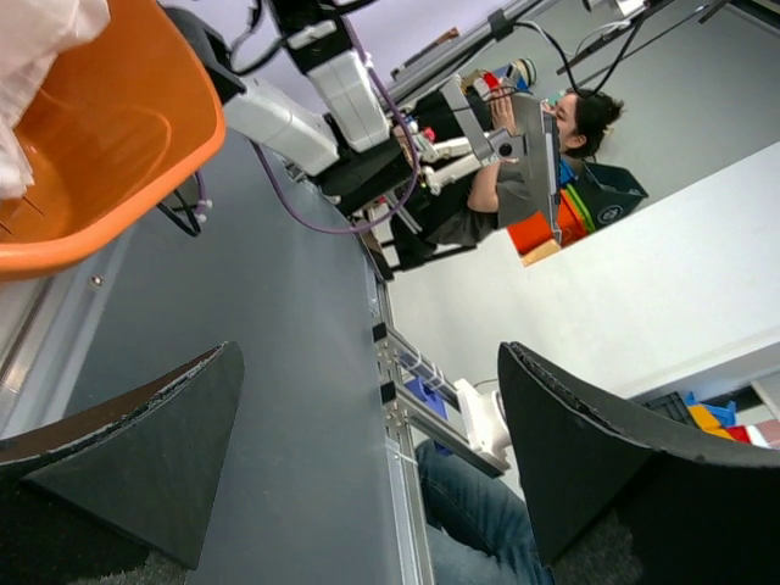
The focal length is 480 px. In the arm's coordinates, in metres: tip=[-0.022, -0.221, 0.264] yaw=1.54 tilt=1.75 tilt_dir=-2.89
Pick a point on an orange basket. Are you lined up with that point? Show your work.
Orange basket: at (123, 121)
Spot straight below the gripper: left of the picture
Error right in the picture ≈ -0.122 m (measured in the arm's xy plane; from this camera angle, the point appears right of the landing spot)
Error up in the picture ≈ 0.235 m
Picture right, in the arm's axes = (cos(yaw), sin(yaw)) = (cos(1.54), sin(1.54)) = (0.031, 1.000)
Picture up, in the arm's axes = (-sin(yaw), cos(yaw)) = (-1.000, 0.031)
Move = error right × picture right + error up × picture up = -0.122 × (0.031, 1.000) + 0.235 × (-1.000, 0.031) = (-0.239, -0.115) m
Target = tip + move = (-0.022, -0.221) + (-0.239, -0.115) = (-0.261, -0.336) m
Length of the move = √((-0.239)² + (-0.115)²) = 0.265 m
Lined up (within 0.02 m)? 0.265 ≥ 0.02, so no
